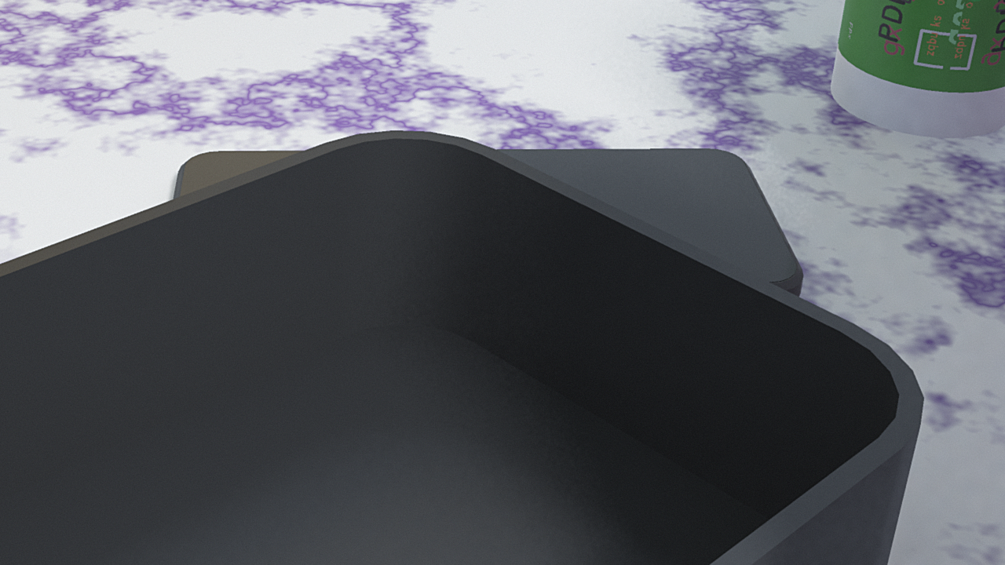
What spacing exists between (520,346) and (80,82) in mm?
200

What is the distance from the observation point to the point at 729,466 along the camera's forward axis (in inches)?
11.72

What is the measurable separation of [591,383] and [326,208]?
6.8 centimetres

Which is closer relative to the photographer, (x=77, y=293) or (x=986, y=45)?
(x=77, y=293)

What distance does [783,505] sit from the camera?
0.953 feet

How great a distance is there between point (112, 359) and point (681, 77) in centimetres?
24.5

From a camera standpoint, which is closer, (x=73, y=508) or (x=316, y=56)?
(x=73, y=508)

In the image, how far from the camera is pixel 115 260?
286 mm

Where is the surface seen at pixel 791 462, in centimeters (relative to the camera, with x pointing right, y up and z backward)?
(5.5, -3.4, -28.5)

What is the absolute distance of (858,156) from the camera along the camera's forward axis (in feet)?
1.444

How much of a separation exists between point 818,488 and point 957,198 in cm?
21.6

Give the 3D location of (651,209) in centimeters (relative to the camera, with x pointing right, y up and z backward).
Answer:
(3.9, 1.9, -39.0)

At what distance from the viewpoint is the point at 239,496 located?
11.56 inches

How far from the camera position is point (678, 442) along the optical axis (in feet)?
1.003

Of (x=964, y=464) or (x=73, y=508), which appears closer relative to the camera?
(x=73, y=508)

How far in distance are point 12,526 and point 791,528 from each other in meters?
0.150

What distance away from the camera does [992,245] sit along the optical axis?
0.399 m

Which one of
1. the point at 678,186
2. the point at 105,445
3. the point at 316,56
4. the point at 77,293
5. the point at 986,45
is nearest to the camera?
the point at 77,293

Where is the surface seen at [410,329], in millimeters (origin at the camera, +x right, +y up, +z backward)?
(-21, -11, -347)

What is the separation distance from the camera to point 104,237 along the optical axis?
0.282 meters

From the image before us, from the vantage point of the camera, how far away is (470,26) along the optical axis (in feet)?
1.681

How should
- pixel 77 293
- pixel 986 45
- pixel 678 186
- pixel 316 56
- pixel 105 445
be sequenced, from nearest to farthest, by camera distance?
pixel 77 293
pixel 105 445
pixel 678 186
pixel 986 45
pixel 316 56

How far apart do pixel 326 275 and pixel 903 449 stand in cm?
14.1
